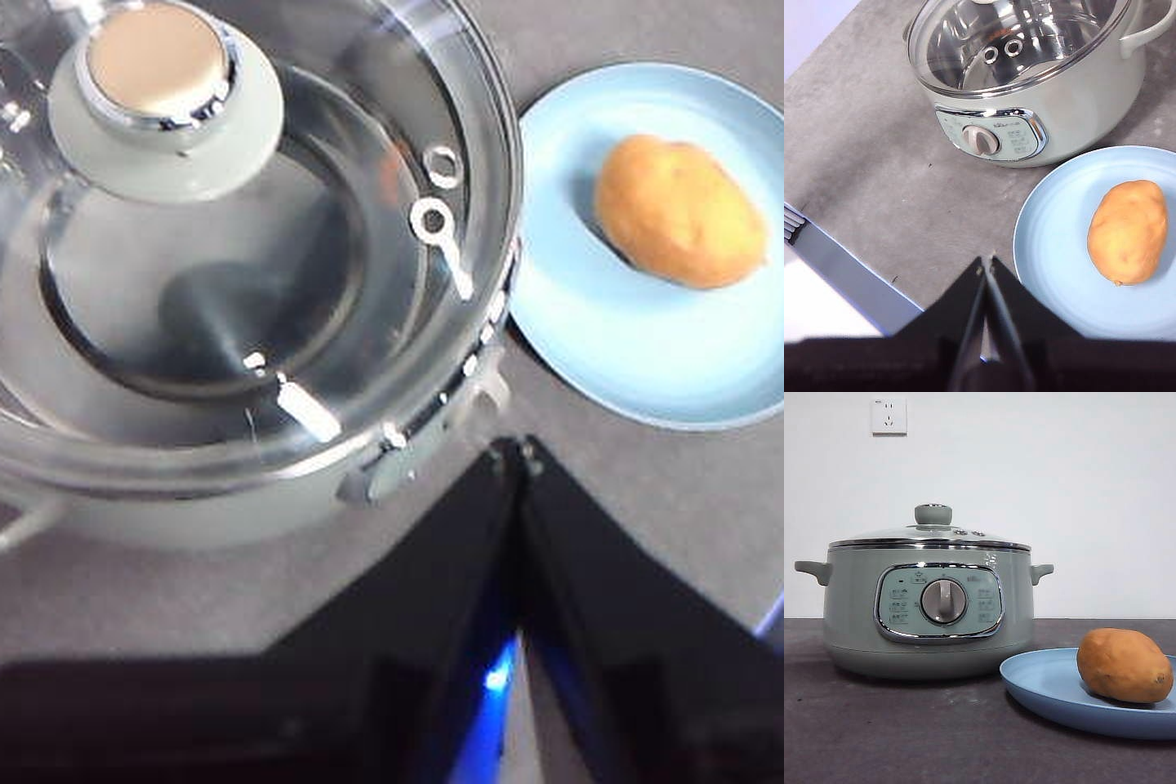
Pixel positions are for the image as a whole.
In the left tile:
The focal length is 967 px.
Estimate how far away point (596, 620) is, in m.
0.084
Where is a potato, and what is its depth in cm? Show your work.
Location: (676, 208)
Opposite edges: (611, 149), (741, 278)
Size in the image = sqrt((741 - 611)^2 + (278 - 149)^2) = 183 px
Physical size ≈ 9.0 cm
Depth = focal length * physical size / size in the image = 967 * 9.0 / 183 = 47.6 cm
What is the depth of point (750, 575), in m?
0.468
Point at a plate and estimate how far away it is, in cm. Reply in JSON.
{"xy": [778, 338], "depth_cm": 50.4}
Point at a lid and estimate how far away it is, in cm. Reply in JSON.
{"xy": [332, 80], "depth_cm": 44.4}
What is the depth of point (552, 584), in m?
0.093
